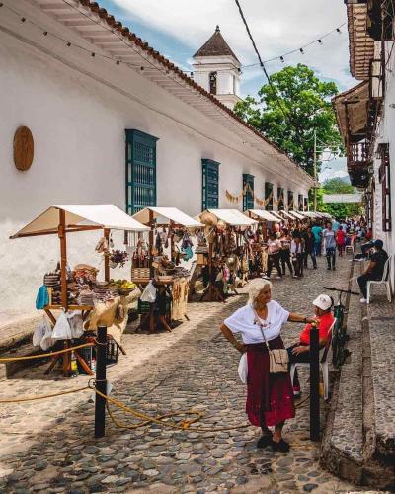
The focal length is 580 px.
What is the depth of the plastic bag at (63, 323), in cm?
670.3
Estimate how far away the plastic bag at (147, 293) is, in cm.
929.7
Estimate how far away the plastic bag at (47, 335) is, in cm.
678.1
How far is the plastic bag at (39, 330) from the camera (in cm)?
682.0
